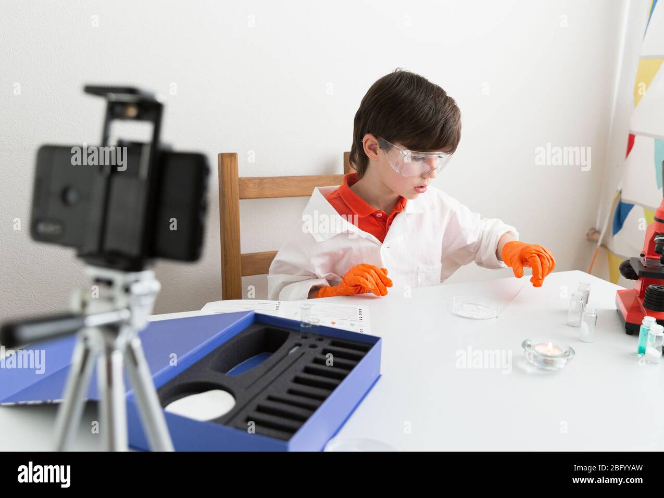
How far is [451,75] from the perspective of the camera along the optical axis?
2092 millimetres

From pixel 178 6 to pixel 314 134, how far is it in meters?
0.61

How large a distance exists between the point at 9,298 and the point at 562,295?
5.20ft

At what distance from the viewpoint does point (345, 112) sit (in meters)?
1.93

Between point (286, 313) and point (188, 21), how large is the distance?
3.49ft

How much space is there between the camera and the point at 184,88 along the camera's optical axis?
1.65 meters

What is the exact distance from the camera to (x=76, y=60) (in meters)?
1.50

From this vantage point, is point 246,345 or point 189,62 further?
point 189,62

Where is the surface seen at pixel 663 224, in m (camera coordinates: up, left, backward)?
(0.05, -0.70, -1.08)

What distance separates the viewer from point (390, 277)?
4.89 feet

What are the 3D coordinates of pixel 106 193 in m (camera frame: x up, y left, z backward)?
(0.04, 0.17, -0.39)

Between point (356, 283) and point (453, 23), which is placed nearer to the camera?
point (356, 283)

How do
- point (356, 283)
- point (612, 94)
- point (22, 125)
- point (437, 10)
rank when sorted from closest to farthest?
point (356, 283) → point (22, 125) → point (437, 10) → point (612, 94)

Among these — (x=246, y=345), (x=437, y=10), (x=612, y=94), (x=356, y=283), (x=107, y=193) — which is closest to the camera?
(x=107, y=193)

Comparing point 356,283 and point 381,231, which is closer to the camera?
point 356,283

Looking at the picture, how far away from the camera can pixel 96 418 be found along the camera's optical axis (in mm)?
704

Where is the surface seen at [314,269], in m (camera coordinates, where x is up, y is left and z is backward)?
(-0.06, 0.05, -1.41)

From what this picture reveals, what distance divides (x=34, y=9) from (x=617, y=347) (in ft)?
5.53

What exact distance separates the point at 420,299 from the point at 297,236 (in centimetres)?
43

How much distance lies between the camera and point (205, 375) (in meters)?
0.75

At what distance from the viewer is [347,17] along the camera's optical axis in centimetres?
185

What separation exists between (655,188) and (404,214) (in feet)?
4.27

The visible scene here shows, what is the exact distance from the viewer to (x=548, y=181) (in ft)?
8.02
